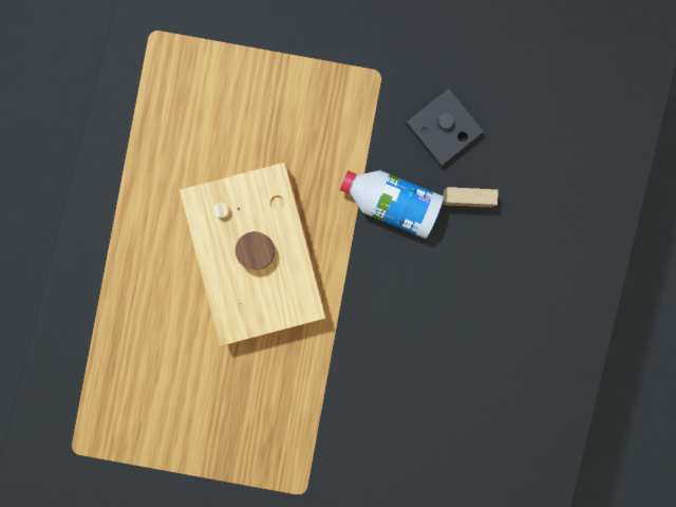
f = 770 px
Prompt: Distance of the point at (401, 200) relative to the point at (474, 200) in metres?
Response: about 0.103 m

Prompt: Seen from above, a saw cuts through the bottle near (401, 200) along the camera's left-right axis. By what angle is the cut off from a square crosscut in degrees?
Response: about 69 degrees

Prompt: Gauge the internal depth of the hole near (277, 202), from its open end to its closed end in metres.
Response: about 0.007 m

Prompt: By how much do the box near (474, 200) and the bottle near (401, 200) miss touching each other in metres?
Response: about 0.005 m

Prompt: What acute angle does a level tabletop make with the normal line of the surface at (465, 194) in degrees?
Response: about 90 degrees

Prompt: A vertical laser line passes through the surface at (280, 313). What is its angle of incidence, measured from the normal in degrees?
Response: about 0 degrees

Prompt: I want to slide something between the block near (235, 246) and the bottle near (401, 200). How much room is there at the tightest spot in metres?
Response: about 0.063 m

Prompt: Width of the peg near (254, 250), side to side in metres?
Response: about 0.050 m

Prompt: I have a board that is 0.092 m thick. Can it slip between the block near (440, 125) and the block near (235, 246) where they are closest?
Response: yes

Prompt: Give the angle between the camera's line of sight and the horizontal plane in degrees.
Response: about 89 degrees

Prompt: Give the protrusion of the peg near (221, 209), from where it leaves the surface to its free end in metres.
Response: about 0.017 m

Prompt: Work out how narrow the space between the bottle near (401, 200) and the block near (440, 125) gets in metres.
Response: about 0.042 m

